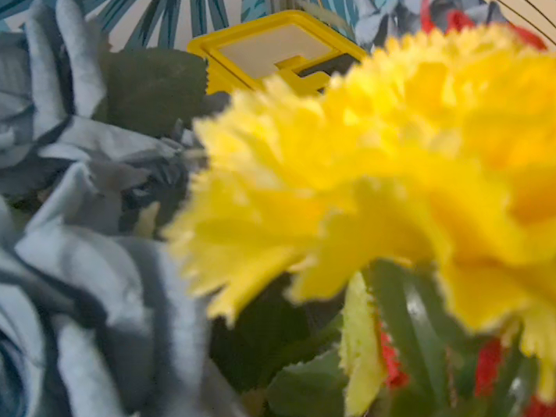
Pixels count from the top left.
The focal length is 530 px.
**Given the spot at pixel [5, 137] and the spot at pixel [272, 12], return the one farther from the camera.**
the spot at pixel [272, 12]

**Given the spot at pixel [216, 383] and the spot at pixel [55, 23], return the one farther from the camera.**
the spot at pixel [55, 23]

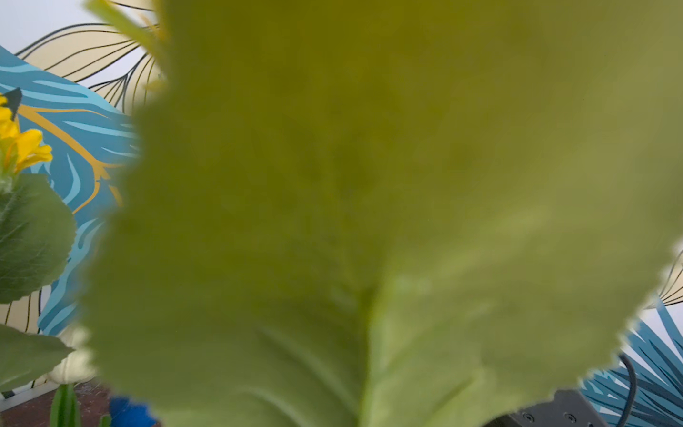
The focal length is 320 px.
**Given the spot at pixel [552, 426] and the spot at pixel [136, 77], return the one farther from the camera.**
the spot at pixel [136, 77]

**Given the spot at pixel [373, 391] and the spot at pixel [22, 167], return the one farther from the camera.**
the spot at pixel [22, 167]

